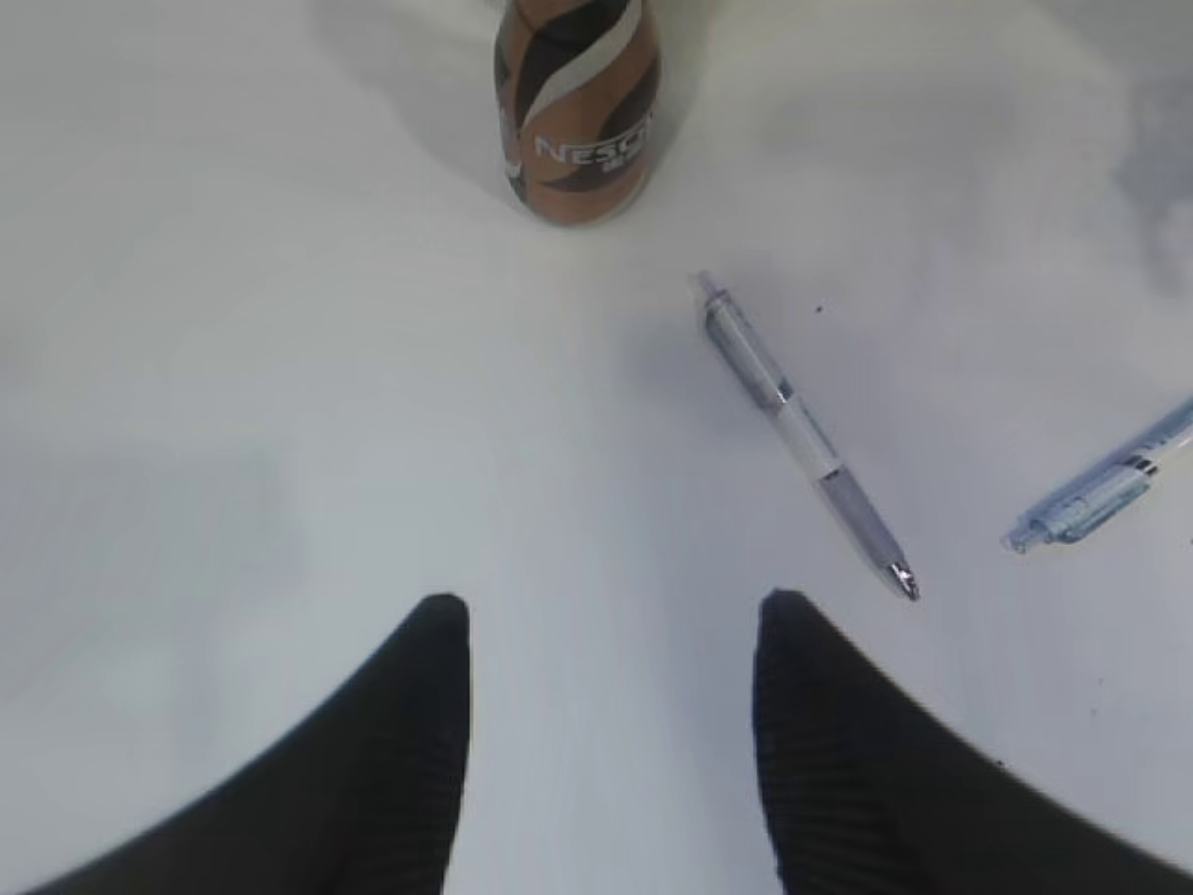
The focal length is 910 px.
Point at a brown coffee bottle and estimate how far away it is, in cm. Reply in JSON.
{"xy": [580, 103], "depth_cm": 29.4}
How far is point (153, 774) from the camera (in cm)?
32.2
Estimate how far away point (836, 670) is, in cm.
9.6
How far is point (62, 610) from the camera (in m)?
0.334
